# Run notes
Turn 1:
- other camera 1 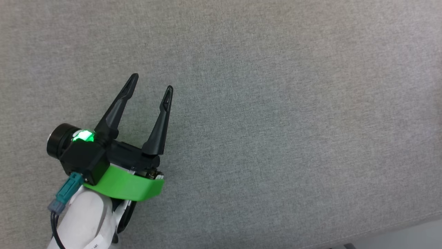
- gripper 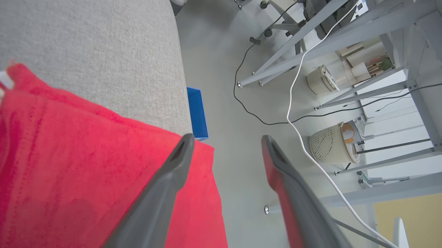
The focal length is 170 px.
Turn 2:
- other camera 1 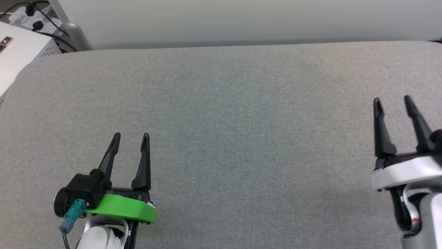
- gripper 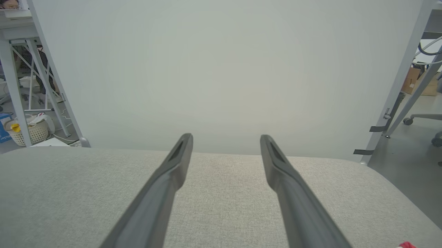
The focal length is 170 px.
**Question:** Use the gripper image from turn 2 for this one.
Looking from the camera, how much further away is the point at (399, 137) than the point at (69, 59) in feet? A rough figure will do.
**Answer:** 3 ft

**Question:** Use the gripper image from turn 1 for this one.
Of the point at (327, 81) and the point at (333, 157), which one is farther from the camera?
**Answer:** the point at (327, 81)

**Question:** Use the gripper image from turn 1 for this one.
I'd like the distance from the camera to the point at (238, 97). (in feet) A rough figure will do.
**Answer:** 4 ft

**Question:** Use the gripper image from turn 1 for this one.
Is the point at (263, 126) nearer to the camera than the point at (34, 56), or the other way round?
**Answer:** the point at (34, 56)

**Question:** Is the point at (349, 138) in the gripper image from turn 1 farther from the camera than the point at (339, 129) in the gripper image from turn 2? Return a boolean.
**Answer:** true

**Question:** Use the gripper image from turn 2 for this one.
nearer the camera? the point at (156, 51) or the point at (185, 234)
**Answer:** the point at (185, 234)

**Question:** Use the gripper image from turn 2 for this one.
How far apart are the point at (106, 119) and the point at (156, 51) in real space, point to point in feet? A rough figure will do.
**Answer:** 1 ft

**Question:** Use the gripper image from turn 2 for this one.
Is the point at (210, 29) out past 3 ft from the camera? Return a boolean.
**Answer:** false

